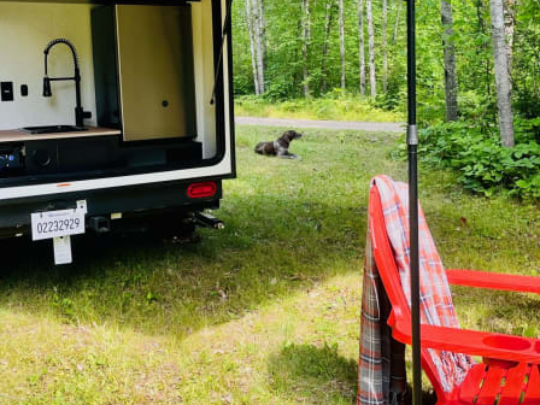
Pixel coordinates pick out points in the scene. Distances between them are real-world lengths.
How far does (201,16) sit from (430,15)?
8532mm

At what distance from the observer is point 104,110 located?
5.09 metres

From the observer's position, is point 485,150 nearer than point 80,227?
No

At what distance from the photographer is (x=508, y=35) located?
10.1 metres

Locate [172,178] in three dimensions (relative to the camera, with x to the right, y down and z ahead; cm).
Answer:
(-65, -16, 448)

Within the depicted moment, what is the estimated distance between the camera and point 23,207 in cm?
402

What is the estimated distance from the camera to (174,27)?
15.6 feet

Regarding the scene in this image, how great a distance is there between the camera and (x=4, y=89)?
15.9 ft

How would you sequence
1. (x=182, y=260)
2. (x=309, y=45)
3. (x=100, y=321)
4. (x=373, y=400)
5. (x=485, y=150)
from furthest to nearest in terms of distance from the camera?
(x=309, y=45) → (x=485, y=150) → (x=182, y=260) → (x=100, y=321) → (x=373, y=400)

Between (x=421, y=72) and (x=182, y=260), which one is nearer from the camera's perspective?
(x=182, y=260)

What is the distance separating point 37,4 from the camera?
4.81 metres

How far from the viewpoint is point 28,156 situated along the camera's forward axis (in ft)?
14.0

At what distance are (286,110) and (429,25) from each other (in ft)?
25.8

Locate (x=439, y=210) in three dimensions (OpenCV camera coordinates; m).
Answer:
(1.70, 0.07, 6.74)

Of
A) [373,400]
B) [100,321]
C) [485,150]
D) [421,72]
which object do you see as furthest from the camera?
[421,72]

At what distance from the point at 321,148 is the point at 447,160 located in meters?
3.02

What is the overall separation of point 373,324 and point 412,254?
636 millimetres

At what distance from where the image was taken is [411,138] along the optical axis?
83.1 inches

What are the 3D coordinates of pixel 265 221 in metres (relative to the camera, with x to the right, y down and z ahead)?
(-0.04, 0.17, 6.37)

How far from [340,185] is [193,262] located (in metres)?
3.43

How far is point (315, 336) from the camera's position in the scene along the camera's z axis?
3.73 metres

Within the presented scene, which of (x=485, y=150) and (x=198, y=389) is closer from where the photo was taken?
(x=198, y=389)

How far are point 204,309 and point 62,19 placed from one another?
2.44 metres
